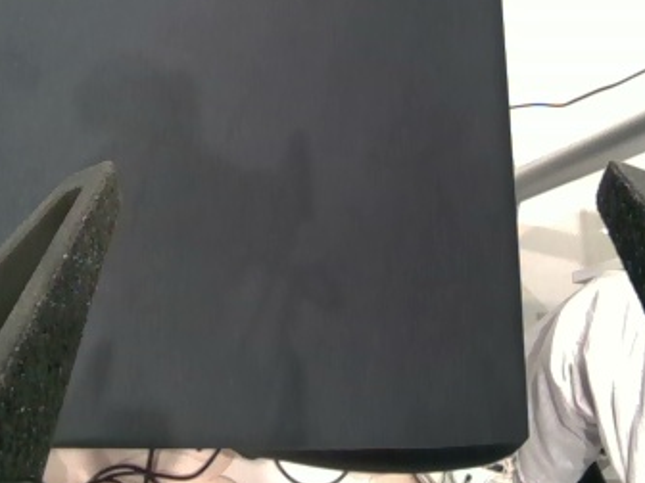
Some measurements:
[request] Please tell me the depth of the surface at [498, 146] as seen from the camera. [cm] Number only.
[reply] 43.1
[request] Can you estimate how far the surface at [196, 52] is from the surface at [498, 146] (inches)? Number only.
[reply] 8.4
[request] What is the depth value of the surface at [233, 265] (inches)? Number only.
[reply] 13.7
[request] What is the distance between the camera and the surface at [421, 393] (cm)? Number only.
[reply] 37.6
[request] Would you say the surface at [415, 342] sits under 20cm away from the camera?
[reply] no
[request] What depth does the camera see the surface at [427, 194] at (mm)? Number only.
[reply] 403
